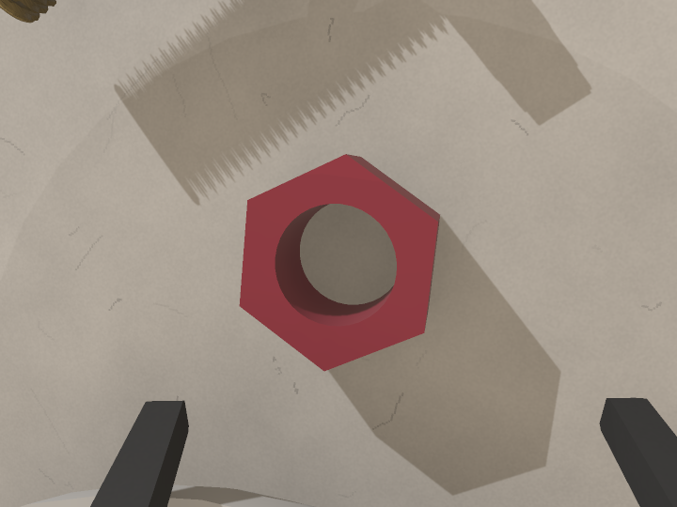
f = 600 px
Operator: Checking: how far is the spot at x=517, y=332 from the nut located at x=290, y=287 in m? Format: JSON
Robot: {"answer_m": 0.052}
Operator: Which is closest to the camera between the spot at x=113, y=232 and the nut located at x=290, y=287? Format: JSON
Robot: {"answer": "nut located at x=290, y=287"}
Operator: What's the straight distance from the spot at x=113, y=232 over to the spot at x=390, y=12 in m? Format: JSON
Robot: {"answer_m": 0.085}
